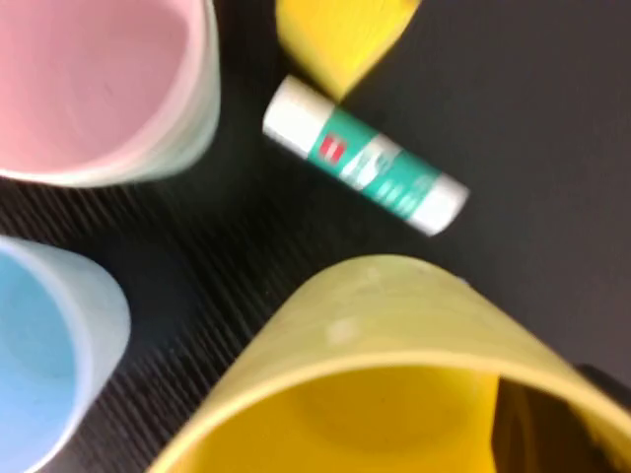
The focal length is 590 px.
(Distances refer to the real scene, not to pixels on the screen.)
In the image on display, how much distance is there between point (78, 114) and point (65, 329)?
0.092 m

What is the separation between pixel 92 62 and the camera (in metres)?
0.221

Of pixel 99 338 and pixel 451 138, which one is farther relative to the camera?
pixel 451 138

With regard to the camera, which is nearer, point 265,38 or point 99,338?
point 99,338

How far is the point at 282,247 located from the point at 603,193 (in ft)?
0.486

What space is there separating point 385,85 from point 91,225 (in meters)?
0.138

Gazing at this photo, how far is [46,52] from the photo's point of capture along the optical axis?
205mm

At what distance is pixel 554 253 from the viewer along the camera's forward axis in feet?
0.894

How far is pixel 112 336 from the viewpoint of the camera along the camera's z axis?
0.220 metres

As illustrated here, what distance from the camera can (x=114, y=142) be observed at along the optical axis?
0.730ft

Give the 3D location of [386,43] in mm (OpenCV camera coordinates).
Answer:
(30, -76, 228)

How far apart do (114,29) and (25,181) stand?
77mm

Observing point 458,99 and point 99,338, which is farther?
point 458,99

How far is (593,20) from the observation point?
0.263 meters

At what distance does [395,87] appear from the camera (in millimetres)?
256

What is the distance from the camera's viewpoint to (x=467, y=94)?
0.258 metres

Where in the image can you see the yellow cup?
(394, 374)

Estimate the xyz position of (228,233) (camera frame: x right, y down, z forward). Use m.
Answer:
(-0.034, -0.005, 0.257)
